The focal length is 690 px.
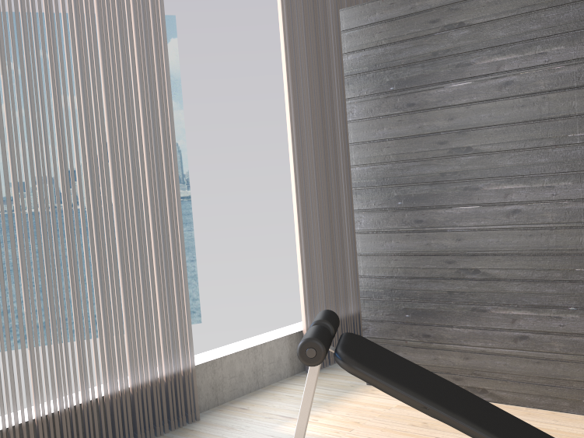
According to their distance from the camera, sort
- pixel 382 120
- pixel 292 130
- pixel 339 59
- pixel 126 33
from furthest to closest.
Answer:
pixel 339 59 > pixel 292 130 > pixel 382 120 > pixel 126 33

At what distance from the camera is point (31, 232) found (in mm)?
2911

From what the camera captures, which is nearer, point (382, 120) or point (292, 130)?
point (382, 120)

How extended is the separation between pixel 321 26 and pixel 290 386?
2.31m

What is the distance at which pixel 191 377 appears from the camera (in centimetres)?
360

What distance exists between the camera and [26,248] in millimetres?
2892

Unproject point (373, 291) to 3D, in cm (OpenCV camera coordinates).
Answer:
(46, 41, 389)

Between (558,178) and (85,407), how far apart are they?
94.0 inches

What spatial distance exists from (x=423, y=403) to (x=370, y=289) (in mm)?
2022

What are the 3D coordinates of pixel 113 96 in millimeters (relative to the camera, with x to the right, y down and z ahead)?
(-847, -584, 3309)

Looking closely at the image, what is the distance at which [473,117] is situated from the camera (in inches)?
135

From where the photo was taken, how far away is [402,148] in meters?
3.70

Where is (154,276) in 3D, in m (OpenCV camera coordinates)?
(-0.67, 0.28, 3.39)

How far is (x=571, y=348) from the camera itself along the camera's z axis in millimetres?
3201

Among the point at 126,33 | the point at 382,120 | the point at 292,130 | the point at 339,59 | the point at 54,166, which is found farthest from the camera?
the point at 339,59

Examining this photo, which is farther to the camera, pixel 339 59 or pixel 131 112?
pixel 339 59

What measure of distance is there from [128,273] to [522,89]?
206cm

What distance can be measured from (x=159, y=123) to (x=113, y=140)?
0.27m

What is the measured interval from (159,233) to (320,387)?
1.36 metres

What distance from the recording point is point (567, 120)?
10.3 ft

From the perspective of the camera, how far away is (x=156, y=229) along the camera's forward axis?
3412 mm

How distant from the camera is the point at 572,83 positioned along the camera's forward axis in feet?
10.2

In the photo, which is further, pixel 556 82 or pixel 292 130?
pixel 292 130
